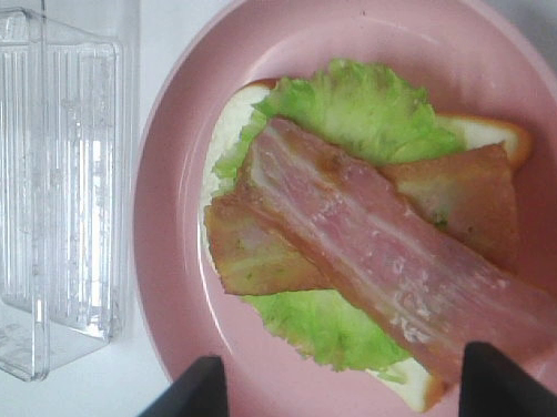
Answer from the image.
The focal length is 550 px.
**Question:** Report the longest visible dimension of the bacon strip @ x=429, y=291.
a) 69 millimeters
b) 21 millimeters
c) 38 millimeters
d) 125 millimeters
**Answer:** d

